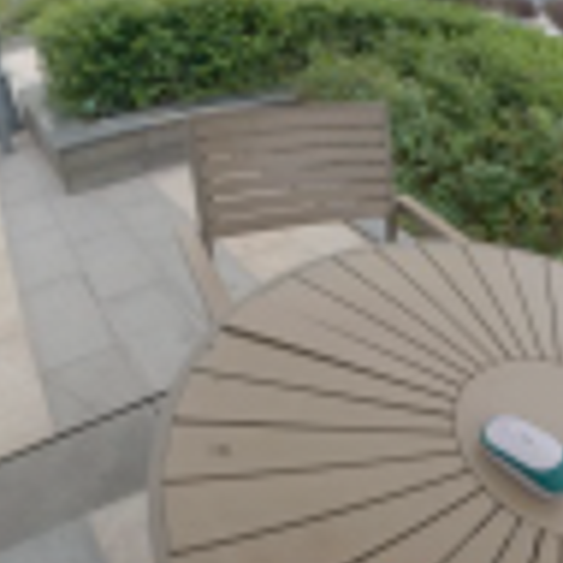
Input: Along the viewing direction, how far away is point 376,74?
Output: Around 99 in
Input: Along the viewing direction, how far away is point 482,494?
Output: Around 16 in
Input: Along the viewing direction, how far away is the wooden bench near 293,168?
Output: Around 45 in
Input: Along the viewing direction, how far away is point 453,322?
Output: Around 24 in
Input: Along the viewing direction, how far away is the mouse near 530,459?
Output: Around 16 in
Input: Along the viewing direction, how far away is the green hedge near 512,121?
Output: Around 86 in
